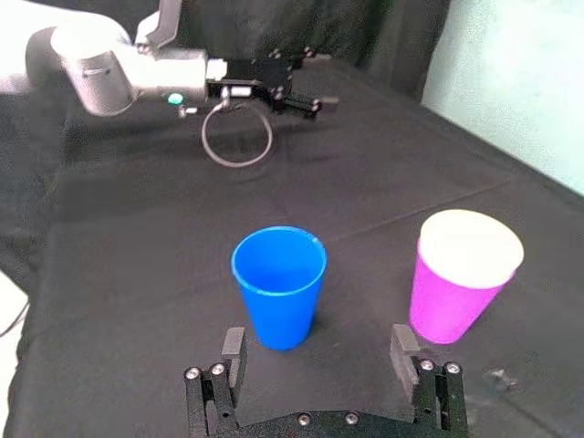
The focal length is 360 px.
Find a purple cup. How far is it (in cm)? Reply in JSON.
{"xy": [455, 299], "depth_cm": 23.6}
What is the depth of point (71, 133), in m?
0.562
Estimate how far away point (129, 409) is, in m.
0.245
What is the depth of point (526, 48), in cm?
71.5
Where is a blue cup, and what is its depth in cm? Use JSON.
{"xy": [277, 285], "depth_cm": 29.6}
